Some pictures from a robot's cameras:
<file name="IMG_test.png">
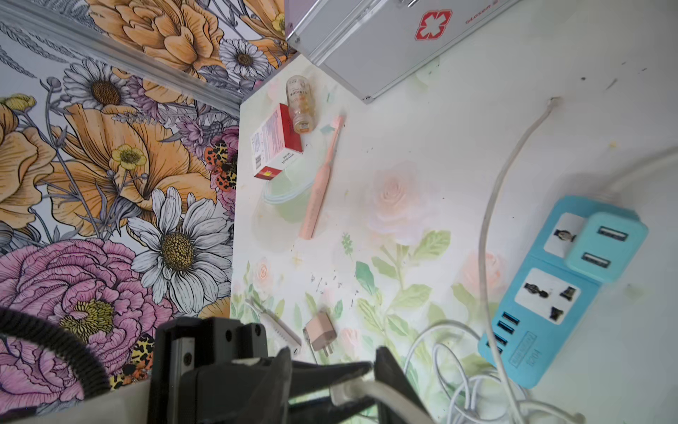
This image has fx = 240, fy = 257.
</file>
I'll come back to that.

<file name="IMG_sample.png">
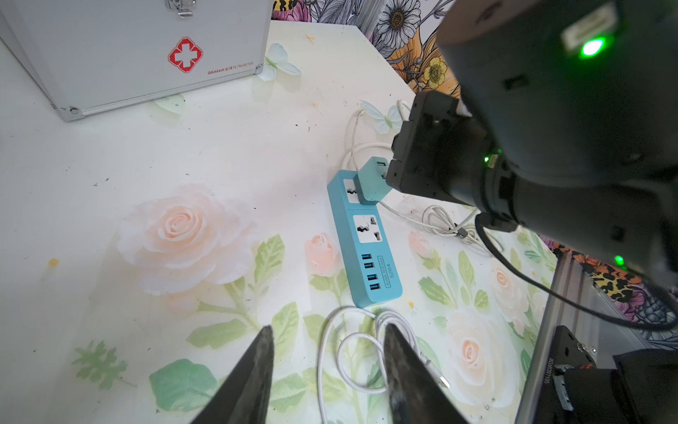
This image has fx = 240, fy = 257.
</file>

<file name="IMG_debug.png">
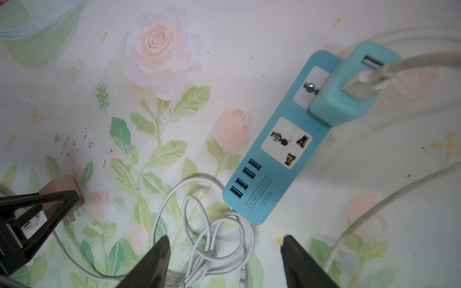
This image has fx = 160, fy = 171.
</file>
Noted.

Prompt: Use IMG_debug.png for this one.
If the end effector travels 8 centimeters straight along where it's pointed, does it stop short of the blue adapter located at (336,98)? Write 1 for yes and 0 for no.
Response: 0

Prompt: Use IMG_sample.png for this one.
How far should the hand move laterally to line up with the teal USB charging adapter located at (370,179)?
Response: I'd say 4.6 centimeters right.

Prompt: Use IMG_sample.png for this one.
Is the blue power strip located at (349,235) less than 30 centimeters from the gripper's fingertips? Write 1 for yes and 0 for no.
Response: 1

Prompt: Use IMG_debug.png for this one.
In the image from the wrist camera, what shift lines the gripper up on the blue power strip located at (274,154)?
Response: Jog 4.5 centimeters right and 1.6 centimeters up.

